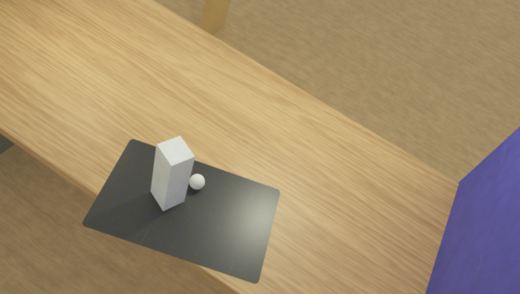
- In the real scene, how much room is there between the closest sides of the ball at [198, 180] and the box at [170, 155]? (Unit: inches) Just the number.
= 1.2
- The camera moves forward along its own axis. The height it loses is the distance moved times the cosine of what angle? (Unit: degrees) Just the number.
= 41
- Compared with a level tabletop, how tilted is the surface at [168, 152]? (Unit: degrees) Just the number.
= 0
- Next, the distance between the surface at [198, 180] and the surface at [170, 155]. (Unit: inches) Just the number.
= 7.2
